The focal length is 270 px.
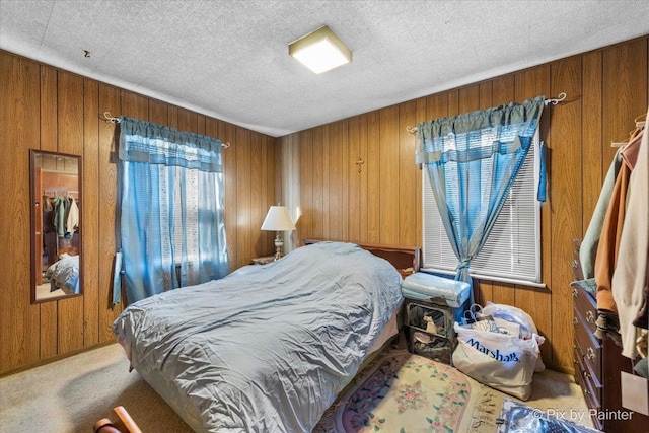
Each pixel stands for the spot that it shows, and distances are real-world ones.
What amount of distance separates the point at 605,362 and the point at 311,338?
154 centimetres

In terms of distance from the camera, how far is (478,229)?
8.01ft

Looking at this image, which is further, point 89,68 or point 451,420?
point 89,68

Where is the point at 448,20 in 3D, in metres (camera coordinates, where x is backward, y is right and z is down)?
(-1.74, 0.81, -1.28)

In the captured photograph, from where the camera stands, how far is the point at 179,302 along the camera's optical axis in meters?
2.01

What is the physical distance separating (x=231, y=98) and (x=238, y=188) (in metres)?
1.24

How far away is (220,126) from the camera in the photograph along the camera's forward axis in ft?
11.6

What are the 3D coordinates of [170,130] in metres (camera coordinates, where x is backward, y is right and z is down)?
(-2.97, -1.72, -0.96)

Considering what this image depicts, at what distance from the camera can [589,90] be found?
2.06 m

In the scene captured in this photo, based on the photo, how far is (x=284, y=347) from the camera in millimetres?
1415

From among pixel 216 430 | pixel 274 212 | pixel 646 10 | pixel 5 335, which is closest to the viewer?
pixel 216 430

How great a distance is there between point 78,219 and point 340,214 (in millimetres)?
2681

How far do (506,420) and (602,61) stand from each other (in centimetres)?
260

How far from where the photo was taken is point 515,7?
163cm

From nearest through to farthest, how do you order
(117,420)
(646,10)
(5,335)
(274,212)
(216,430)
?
(117,420) → (216,430) → (646,10) → (5,335) → (274,212)

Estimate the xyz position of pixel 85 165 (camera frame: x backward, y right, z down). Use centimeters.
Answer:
(-250, -224, -48)

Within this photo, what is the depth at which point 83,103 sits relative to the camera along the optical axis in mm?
2475

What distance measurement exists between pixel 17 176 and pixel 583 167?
14.8ft

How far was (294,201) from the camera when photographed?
13.1 ft

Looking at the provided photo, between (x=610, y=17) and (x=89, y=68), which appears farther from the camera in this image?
(x=89, y=68)

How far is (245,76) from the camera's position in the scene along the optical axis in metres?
2.44

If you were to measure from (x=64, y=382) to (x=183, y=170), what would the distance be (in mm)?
2108
